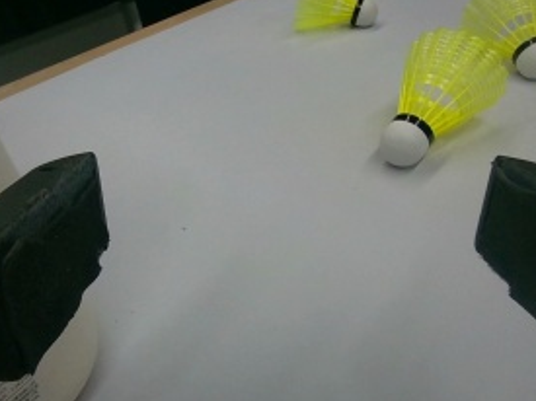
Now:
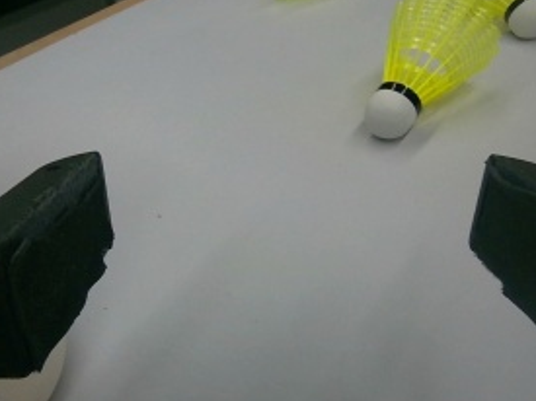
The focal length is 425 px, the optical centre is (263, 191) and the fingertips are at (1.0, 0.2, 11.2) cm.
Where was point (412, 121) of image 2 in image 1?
[424, 151]
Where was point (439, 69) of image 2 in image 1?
[451, 103]
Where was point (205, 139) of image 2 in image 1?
[226, 159]
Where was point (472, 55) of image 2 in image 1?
[482, 92]
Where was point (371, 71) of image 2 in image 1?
[386, 103]
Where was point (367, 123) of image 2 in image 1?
[381, 151]
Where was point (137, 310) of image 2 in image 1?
[161, 315]
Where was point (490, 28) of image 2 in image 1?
[498, 68]
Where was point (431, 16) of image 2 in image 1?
[444, 55]
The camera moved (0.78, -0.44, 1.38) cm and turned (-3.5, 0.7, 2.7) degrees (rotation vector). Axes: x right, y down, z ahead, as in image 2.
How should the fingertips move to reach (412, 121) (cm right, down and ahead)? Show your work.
Same point in image 1: (424, 151)
Lens distortion: small
With the camera's turn undone = (424, 151) rotated by (3.5, -0.7, -2.7) degrees = (417, 117)
Parallax in x = 417 - 412 = 5 px, too small to triangulate
Estimated depth ~ 22.6 cm
Right of the camera = (x - centre x) * depth / focal length = (412 - 263) * 22.6 / 425 = 7.9 cm
Down from the camera = (y - centre y) * depth / focal length = (121 - 191) * 22.6 / 425 = -3.7 cm
Offset = (right, down, depth) - fingertips = (7.9, -3.7, 22.6) - (1.0, 0.2, 11.2) = (6.9, -3.9, 11.4) cm
Between the fingers? no
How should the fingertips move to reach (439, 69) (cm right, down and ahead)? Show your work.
Same point in image 1: (451, 103)
Lens distortion: small
With the camera's turn undone = (451, 103) rotated by (3.5, -0.7, -2.7) degrees = (443, 67)
Parallax in x = 443 - 439 = 4 px, too small to triangulate
Estimated depth ~ 22.6 cm
Right of the camera = (x - centre x) * depth / focal length = (439 - 263) * 22.6 / 425 = 9.4 cm
Down from the camera = (y - centre y) * depth / focal length = (69 - 191) * 22.6 / 425 = -6.5 cm
Offset = (right, down, depth) - fingertips = (9.4, -6.5, 22.6) - (1.0, 0.2, 11.2) = (8.4, -6.7, 11.4) cm
Between the fingers? no
